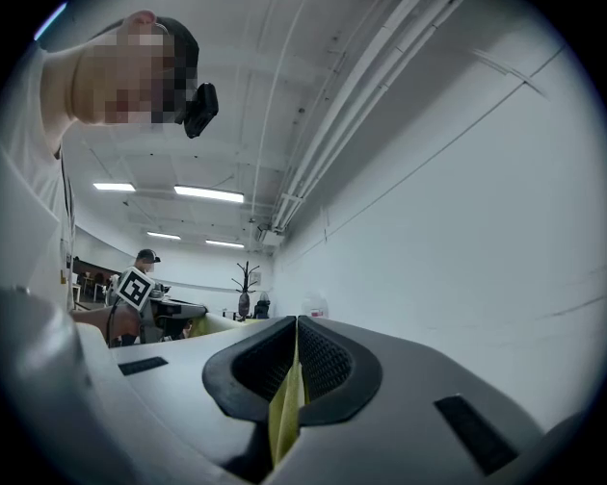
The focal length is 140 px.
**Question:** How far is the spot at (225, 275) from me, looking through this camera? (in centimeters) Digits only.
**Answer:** 500.9

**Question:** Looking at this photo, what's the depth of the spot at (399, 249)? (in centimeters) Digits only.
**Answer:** 99.7

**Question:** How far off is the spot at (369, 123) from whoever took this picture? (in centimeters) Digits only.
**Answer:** 140.7

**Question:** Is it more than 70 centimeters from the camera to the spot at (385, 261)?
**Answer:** Yep.

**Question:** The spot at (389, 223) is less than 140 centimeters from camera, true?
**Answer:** Yep.

